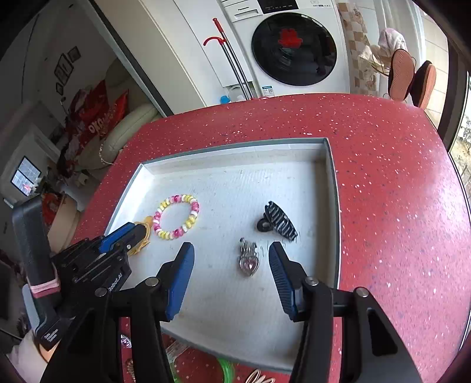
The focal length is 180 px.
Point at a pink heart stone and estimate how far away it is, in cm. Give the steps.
Pixel: (249, 266)
Edges: (239, 266), (258, 266)
Size in pixels = 258 − 239 = 19 px
Real size ≈ 1.7 cm
Depth = focal length × real size / size in pixels = 180 × 1.7 / 19 = 16.1 cm
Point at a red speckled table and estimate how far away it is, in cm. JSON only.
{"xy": [382, 165], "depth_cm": 15.4}
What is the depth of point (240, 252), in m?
0.169
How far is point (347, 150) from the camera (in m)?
0.185
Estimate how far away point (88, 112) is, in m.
1.505
